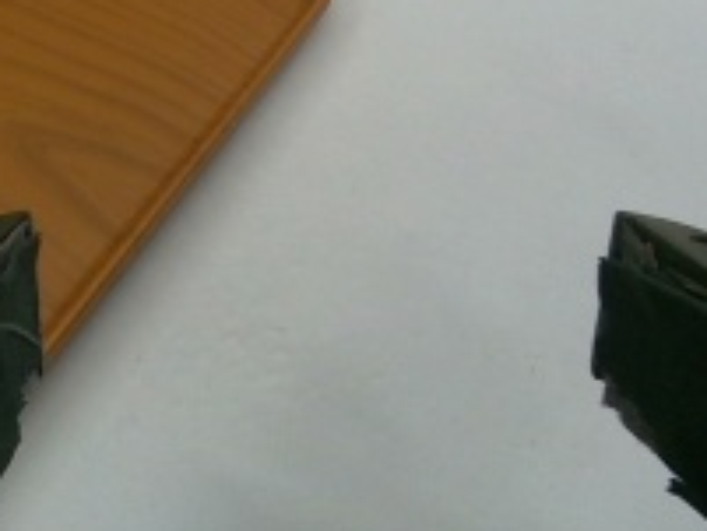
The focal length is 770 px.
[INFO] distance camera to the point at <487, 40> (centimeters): 25
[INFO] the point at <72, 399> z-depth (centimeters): 16
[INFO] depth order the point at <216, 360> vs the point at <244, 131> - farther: point at <244, 131>
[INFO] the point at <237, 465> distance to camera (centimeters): 16
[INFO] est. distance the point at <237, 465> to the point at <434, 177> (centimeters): 10
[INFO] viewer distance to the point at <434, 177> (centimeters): 21
